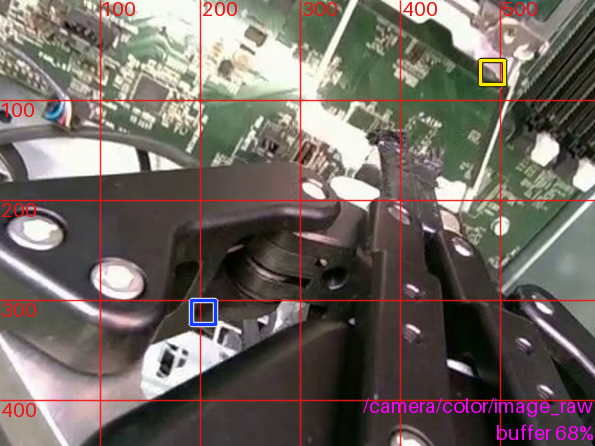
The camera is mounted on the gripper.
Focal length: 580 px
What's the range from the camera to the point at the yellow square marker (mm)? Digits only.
199
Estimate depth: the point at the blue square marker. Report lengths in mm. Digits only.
105
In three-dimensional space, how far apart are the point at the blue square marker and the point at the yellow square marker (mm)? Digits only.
145
